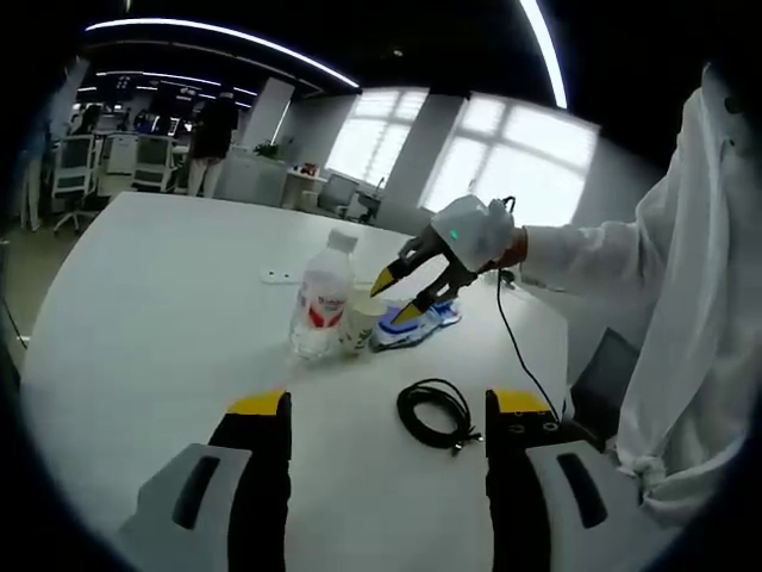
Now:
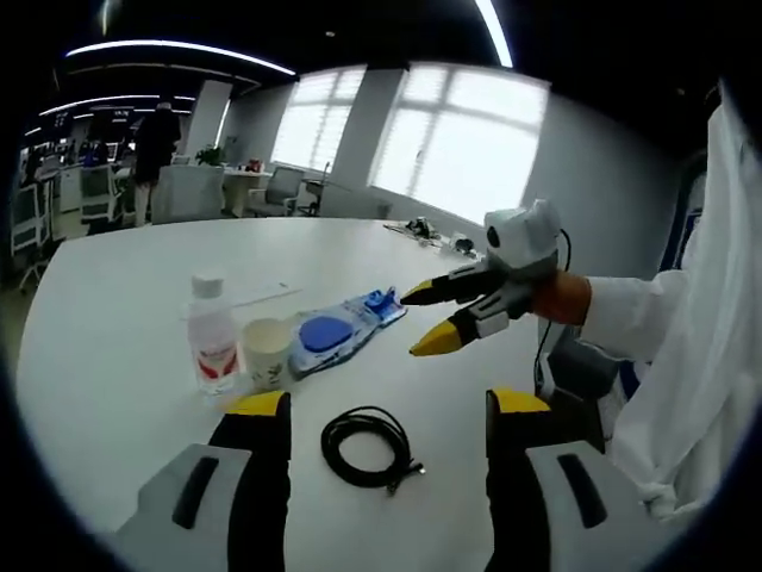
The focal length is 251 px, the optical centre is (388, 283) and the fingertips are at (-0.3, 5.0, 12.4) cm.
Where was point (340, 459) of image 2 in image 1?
[415, 419]
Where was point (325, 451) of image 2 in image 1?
[401, 412]
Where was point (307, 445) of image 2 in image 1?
[383, 406]
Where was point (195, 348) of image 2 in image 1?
[311, 294]
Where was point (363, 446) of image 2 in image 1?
[433, 412]
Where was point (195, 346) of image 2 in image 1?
[312, 291]
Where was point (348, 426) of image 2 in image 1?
[420, 394]
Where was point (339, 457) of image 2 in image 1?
[415, 417]
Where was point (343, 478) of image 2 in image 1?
[415, 437]
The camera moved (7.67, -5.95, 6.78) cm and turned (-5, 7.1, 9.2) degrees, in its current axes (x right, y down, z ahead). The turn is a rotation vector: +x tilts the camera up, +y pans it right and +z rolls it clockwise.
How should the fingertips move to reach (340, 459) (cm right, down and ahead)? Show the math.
Same point in image 1: (415, 419)
Lens distortion: too large to triangulate
Depth: about 22.7 cm
Right of the camera: about -5.4 cm
Down from the camera: about 19.7 cm
From the fingertips = (right, down, depth) - fingertips = (-5.4, 19.7, 22.7) - (-0.3, 5.0, 12.4) = (-5.1, 14.7, 10.3) cm
Between the fingers? no
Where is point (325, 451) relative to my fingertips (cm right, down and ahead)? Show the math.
Same point in image 1: (401, 412)
Lens distortion: too large to triangulate
Depth: about 23.5 cm
Right of the camera: about -7.2 cm
Down from the camera: about 19.2 cm
From the fingertips = (right, down, depth) - fingertips = (-7.2, 19.2, 23.5) - (-0.3, 5.0, 12.4) = (-6.9, 14.2, 11.1) cm
Between the fingers? no
